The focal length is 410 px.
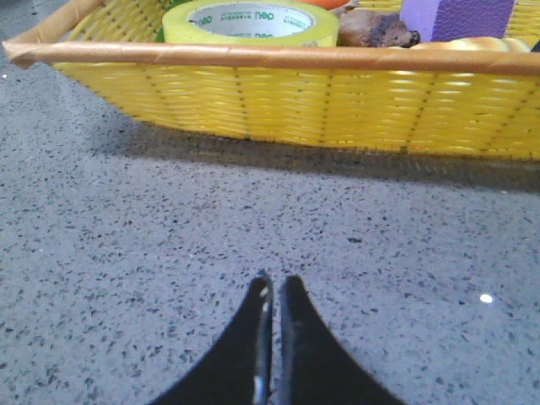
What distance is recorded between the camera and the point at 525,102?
7.45 inches

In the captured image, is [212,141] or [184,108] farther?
[212,141]

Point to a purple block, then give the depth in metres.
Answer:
(456, 17), 0.306 metres

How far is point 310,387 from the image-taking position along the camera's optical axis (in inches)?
2.59

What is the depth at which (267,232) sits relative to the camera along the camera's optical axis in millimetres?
194

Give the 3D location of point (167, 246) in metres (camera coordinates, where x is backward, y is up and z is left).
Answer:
(-0.186, -0.024, 0.048)

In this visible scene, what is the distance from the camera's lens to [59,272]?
0.174 meters

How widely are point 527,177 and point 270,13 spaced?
0.657 ft

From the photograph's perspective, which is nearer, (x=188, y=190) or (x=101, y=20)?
(x=188, y=190)

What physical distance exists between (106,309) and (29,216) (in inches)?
2.93

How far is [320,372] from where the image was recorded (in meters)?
0.070

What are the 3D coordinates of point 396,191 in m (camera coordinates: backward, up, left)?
(-0.219, 0.001, -0.065)

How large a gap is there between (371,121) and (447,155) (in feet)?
0.198

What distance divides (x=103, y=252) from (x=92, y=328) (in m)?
0.039

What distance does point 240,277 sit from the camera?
0.173 metres

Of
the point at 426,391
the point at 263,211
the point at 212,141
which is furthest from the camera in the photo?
the point at 212,141

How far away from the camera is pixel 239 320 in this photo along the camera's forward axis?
0.089 m

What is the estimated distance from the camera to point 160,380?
0.139 metres
